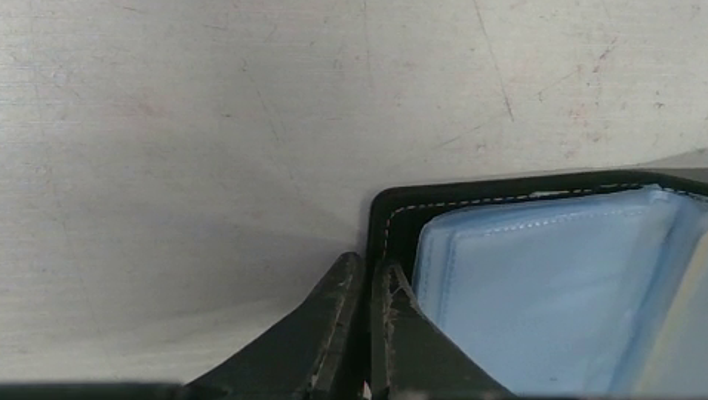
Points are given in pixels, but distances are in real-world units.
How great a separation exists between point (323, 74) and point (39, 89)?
0.05m

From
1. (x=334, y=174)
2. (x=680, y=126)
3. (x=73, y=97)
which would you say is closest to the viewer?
(x=73, y=97)

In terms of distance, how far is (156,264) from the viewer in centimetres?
13.7

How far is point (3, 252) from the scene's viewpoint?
0.13 m

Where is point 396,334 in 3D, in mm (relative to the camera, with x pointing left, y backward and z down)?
(-7, -96, 20)

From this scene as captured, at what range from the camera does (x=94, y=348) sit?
0.14 meters

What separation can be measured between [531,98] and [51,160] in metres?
0.10

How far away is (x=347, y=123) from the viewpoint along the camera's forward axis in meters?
0.13

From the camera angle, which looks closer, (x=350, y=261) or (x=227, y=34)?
(x=227, y=34)

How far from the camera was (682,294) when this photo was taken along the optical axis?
168 mm

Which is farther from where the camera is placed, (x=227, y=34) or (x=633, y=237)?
(x=633, y=237)

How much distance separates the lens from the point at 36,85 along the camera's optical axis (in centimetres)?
11.2

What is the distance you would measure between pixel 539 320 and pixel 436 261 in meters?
0.04

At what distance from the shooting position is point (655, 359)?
0.18 m

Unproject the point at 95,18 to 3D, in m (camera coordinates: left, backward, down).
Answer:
(0.043, -0.109, -0.030)

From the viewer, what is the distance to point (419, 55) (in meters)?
0.13

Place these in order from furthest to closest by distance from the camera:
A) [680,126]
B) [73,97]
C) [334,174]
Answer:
[680,126]
[334,174]
[73,97]

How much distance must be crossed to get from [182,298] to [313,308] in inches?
1.82

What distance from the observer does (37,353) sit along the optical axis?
140 millimetres

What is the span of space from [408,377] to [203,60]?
0.07 m

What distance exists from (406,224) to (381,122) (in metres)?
0.03

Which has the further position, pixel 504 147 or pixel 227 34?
pixel 504 147

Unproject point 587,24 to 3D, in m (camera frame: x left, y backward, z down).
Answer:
(-0.051, -0.135, -0.038)
